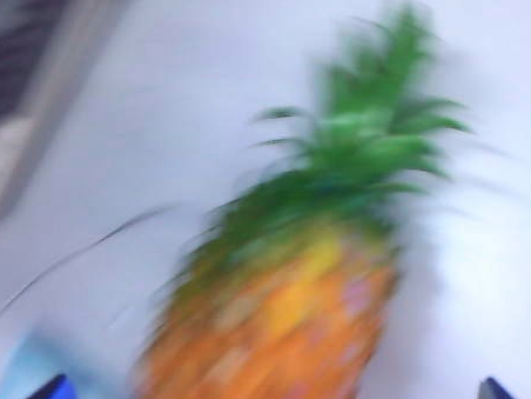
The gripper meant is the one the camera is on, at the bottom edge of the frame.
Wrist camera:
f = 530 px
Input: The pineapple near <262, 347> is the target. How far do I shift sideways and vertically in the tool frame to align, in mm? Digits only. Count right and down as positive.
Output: [-17, 90]
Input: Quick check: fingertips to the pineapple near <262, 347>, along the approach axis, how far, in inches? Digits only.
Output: 3.6
